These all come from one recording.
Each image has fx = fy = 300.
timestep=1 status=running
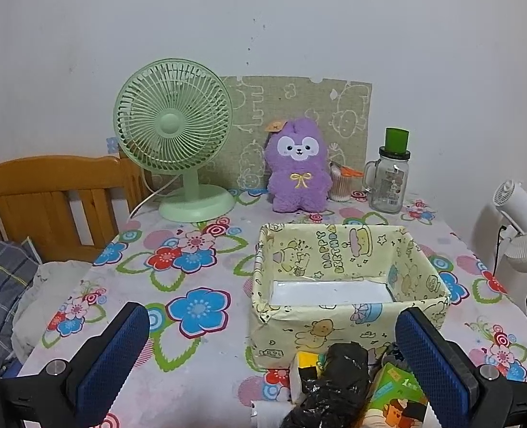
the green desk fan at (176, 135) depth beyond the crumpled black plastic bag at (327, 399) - 0.285 m
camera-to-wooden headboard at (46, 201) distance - 0.740 m
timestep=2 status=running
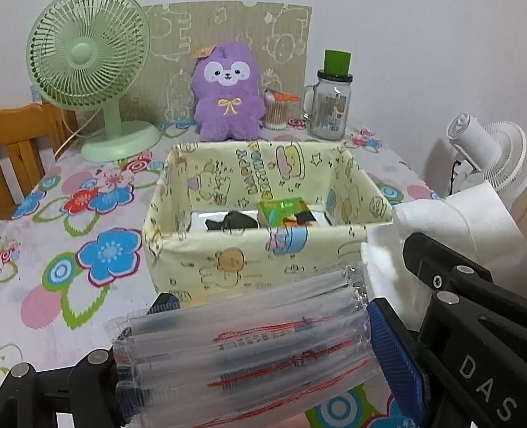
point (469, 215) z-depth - 0.113 m
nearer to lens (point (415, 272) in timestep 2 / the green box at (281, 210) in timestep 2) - point (415, 272) in timestep 2
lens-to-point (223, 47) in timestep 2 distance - 0.555 m
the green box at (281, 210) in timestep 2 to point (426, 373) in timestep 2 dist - 0.267 m
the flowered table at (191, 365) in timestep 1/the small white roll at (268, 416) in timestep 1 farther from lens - the flowered table
